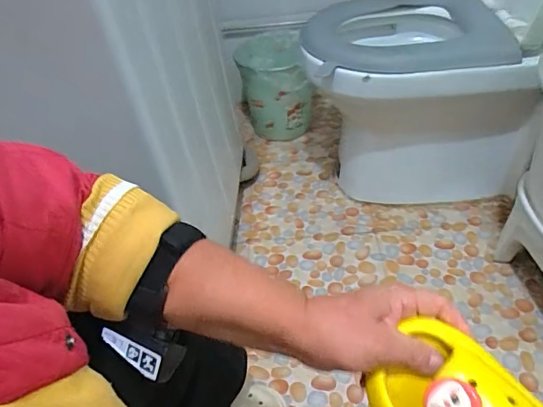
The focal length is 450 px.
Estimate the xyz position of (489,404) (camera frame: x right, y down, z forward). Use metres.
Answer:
(0.141, 0.130, 0.282)

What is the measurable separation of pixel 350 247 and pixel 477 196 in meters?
0.348

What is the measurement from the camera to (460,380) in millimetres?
291

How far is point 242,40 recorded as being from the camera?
1279 millimetres

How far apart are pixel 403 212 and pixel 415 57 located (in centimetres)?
39.3

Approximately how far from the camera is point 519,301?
0.863m

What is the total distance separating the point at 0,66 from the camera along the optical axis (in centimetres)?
53.9

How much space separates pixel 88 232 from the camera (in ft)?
1.099

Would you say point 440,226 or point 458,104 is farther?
point 440,226

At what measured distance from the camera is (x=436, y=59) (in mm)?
801

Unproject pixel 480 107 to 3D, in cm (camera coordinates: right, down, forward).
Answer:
(40.4, -18.5, 84.4)

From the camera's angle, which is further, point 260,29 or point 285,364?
point 260,29

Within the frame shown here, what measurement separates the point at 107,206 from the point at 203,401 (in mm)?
435

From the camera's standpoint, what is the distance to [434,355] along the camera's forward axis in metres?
0.321

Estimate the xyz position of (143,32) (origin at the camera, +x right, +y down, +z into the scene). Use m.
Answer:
(-0.164, -0.221, 0.583)

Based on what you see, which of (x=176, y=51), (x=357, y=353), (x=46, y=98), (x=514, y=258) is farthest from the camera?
(x=514, y=258)

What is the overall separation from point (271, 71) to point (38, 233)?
934mm

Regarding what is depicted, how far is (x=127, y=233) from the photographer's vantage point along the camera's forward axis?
1.114ft

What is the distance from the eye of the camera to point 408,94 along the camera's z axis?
0.840m

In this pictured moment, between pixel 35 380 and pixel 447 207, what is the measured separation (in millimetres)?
1023

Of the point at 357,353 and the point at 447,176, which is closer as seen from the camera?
the point at 357,353

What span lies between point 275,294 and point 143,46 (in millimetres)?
392

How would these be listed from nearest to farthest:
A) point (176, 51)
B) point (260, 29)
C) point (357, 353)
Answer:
point (357, 353)
point (176, 51)
point (260, 29)
